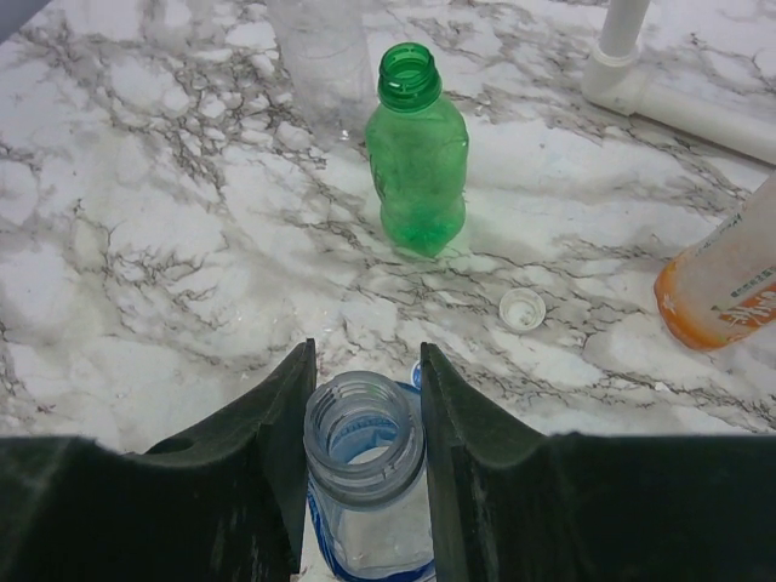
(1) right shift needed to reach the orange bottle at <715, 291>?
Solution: yes
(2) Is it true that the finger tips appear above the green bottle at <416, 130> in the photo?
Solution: no
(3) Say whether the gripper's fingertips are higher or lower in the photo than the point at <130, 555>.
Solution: higher
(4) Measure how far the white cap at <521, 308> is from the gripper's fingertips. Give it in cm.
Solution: 21.0
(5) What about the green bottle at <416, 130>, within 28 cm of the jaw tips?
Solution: yes
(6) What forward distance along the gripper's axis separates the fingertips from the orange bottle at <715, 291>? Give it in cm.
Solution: 8.1
